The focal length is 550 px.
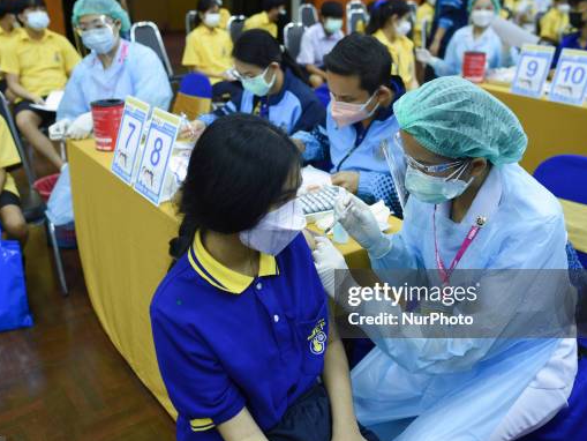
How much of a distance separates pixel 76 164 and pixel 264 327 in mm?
1681

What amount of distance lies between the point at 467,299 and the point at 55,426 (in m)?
1.48

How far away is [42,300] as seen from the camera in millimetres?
2650

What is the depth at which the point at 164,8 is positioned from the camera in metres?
11.5

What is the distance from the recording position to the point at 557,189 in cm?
172

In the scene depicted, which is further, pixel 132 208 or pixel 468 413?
pixel 132 208

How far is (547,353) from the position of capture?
117 cm

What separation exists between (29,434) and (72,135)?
4.13 ft

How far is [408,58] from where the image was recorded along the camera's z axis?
196 inches

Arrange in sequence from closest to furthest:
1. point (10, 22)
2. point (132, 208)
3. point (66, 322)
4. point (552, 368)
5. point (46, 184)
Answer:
point (552, 368) → point (132, 208) → point (66, 322) → point (46, 184) → point (10, 22)

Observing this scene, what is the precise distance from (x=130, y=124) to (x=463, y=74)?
2.85m

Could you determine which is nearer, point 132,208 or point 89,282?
point 132,208

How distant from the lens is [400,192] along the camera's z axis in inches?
56.3

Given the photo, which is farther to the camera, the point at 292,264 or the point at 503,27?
the point at 503,27

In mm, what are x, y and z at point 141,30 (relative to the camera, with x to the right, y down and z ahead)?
(-1352, -1684, 4883)

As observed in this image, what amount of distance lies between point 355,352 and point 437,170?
2.05 feet

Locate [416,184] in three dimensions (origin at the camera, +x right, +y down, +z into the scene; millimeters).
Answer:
(277, -81, 1257)

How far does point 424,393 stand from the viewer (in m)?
1.32

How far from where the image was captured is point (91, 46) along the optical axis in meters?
2.86

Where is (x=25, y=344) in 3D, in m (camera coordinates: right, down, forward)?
(-1.15, 0.53, 2.33)

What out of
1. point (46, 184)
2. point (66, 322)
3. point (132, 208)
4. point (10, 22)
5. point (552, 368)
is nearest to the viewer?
point (552, 368)

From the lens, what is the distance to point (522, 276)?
3.73 feet

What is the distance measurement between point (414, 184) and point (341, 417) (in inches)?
21.1
